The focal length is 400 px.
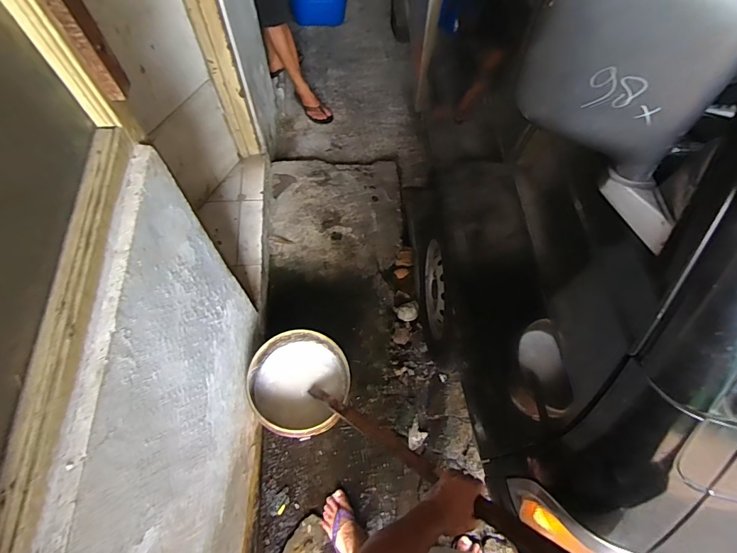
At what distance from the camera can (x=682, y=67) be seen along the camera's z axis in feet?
1.03

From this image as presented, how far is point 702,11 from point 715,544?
54.45 inches

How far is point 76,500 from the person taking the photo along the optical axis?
0.46m

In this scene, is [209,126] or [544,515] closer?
[544,515]

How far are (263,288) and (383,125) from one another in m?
1.19

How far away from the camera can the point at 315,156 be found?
207.4 cm

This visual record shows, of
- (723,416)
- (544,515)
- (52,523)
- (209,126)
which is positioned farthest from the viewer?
(209,126)

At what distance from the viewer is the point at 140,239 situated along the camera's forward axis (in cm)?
62.4

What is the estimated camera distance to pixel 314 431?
45.88 inches

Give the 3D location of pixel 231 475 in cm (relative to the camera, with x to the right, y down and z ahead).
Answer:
(-35.0, 50.8, 103.1)

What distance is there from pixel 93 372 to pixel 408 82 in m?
2.17

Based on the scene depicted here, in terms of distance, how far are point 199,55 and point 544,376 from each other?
4.480 ft

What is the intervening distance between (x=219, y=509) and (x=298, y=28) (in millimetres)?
2532

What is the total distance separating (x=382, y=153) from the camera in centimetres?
211.7

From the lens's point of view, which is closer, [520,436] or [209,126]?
[520,436]

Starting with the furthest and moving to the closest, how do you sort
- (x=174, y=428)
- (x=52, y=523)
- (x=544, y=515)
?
(x=174, y=428) > (x=544, y=515) > (x=52, y=523)

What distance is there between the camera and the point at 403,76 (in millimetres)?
2236

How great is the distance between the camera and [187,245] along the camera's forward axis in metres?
0.81

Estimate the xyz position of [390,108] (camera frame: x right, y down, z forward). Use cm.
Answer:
(11.9, -92.5, 222.9)

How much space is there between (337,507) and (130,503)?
2.854ft

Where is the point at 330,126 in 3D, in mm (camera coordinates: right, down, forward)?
(-205, -809, 2181)

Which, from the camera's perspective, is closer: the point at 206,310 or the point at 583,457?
the point at 583,457

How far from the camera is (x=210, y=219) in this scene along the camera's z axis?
1.52 metres
